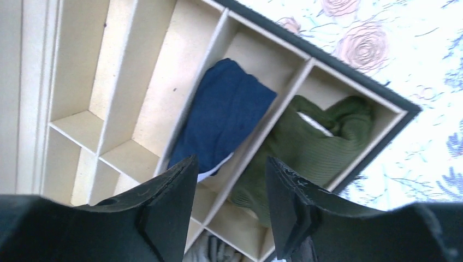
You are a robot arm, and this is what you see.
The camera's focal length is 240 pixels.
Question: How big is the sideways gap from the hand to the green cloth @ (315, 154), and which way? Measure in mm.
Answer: Right by 52 millimeters.

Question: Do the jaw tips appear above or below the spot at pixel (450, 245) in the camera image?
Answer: Above.

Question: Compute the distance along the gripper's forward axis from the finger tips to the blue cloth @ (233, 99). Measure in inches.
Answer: About 1.3 inches.

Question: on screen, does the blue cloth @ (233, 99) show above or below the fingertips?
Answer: Above.

